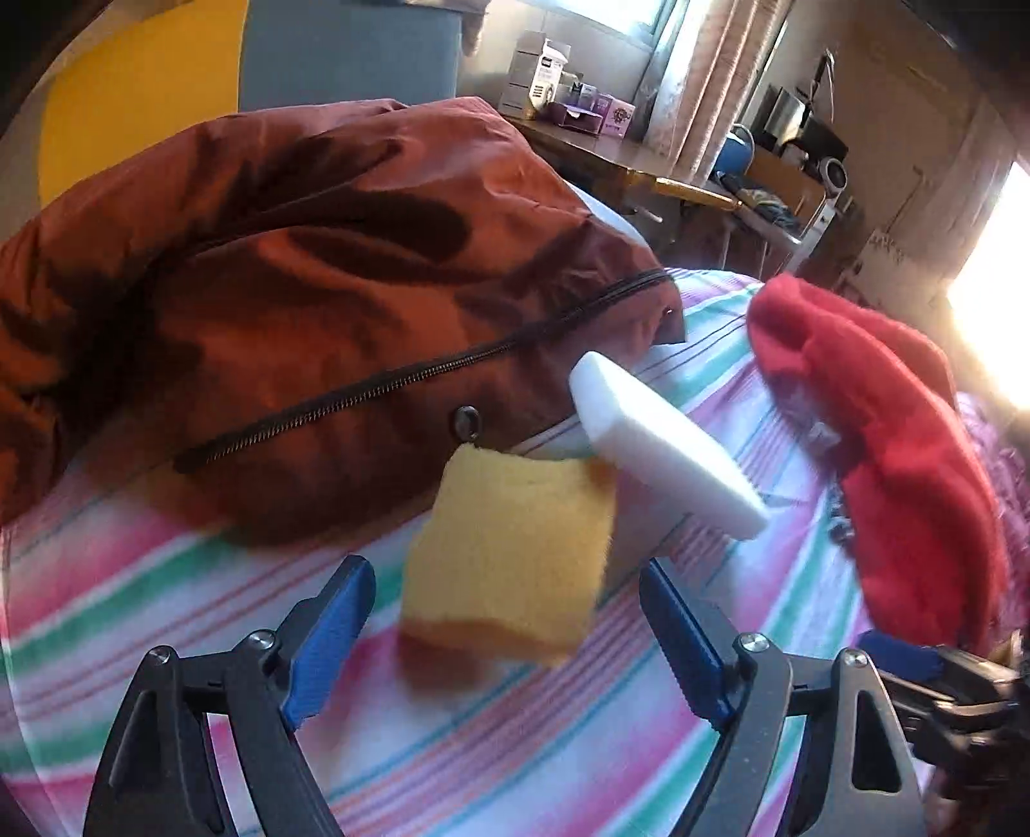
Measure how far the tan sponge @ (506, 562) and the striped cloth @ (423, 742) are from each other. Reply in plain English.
That's roughly 0.070 m.
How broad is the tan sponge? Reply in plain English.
0.054 m wide.
